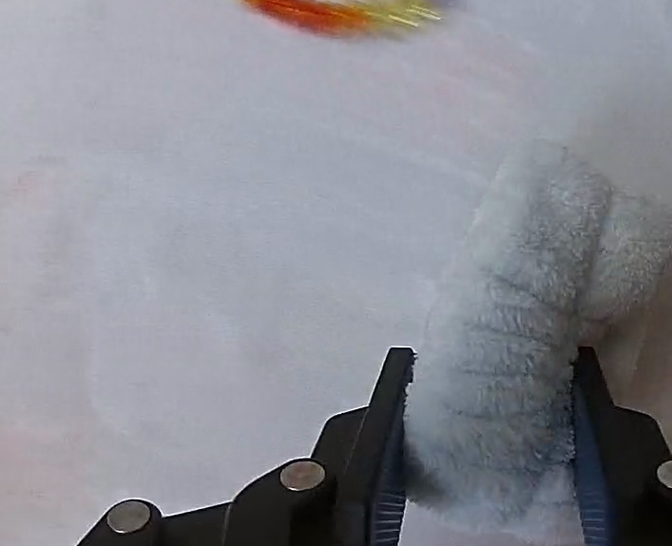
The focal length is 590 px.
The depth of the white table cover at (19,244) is 16 centimeters.
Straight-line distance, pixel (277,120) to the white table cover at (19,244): 9 centimeters.
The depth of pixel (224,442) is 15 centimeters.
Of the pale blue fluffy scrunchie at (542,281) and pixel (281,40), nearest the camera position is the pale blue fluffy scrunchie at (542,281).
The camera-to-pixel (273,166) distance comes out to 16 centimeters.
